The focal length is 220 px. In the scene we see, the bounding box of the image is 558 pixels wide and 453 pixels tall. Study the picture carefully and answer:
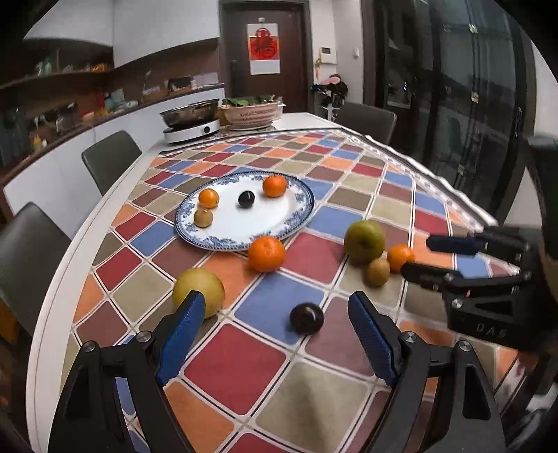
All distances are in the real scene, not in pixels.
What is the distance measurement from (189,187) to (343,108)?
850mm

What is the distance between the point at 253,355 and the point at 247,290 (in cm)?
7.2

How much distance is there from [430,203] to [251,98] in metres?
0.893

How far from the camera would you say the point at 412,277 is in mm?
138

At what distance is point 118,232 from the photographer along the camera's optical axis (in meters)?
0.311

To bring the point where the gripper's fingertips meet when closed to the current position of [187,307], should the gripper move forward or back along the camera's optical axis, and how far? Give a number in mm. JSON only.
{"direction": "back", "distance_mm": 33}

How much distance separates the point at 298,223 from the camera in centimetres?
27.6

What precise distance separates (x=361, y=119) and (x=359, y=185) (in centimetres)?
59.1

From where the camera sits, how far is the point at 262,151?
21.57 inches

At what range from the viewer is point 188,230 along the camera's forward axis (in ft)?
0.926

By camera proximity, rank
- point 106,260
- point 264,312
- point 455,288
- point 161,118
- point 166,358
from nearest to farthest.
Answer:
point 166,358, point 455,288, point 264,312, point 106,260, point 161,118

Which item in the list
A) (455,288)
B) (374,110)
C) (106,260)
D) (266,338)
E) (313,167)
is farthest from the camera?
(374,110)

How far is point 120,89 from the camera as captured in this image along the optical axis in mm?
1360

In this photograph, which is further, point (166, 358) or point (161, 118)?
point (161, 118)

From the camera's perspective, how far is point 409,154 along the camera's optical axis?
4.690ft

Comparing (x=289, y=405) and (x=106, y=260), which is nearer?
(x=289, y=405)

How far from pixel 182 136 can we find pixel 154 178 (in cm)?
32.1

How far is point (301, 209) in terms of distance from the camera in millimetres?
303

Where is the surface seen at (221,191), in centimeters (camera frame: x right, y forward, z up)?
(-10.0, 37.5, 8.2)

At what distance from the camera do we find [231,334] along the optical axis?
17.9 centimetres

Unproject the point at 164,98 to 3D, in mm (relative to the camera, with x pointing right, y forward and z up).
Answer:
(-1010, 1447, 1250)

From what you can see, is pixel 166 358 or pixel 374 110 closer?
pixel 166 358

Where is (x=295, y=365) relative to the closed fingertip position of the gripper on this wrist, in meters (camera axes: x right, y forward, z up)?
(0.016, 0.024, -0.071)

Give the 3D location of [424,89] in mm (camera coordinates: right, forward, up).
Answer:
(1076, 995, 1071)

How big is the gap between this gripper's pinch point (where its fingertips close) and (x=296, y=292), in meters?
0.087

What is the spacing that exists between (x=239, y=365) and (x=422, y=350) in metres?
0.145

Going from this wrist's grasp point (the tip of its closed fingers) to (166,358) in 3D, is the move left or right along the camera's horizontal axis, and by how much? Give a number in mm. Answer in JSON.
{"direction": "left", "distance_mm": 43}
